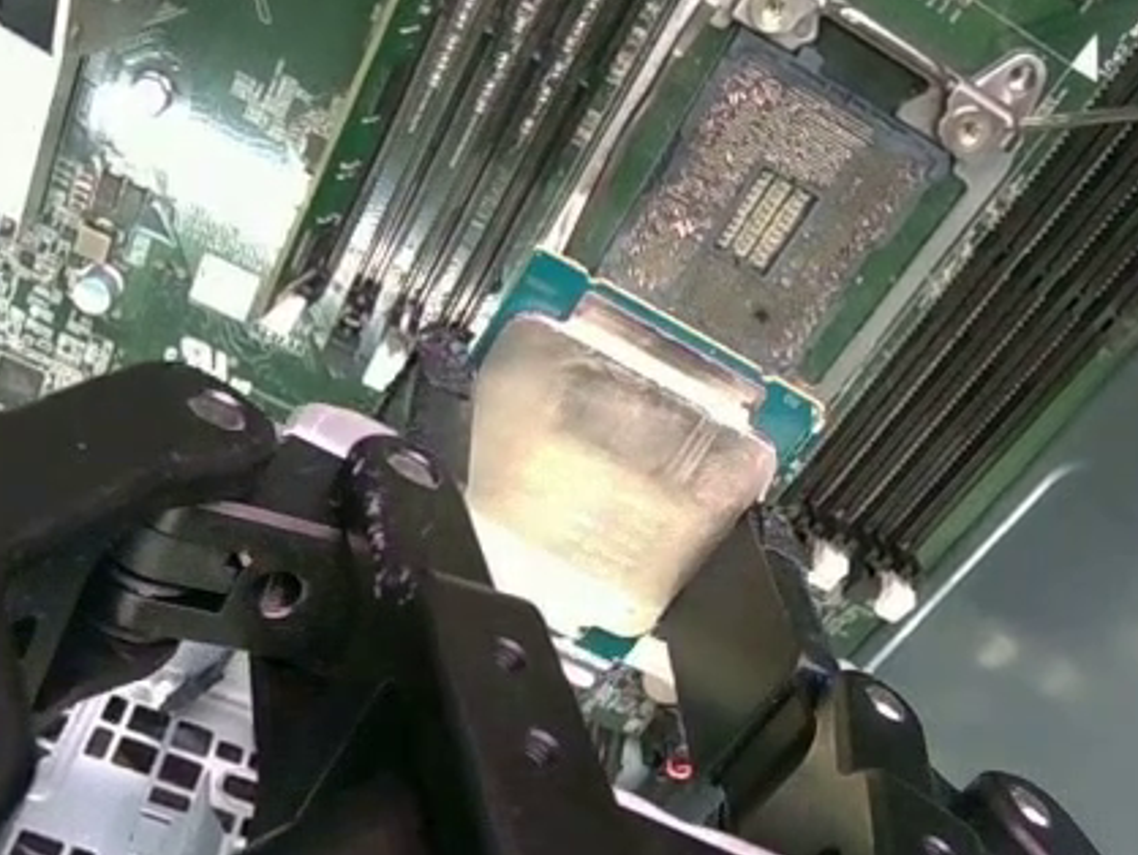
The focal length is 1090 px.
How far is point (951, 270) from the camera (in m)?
0.230
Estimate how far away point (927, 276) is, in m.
0.230
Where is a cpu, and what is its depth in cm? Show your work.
Position in the image: (622, 480)
Edges: (476, 393), (724, 535)
Span in pixels = √((724 − 476)² + (535 − 393)²) = 286 px
Physical span ≈ 4.0 cm
Distance = focal length × physical span ÷ span in pixels = 1090 × 4.0 ÷ 286 = 15.2 cm
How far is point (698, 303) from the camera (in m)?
0.232
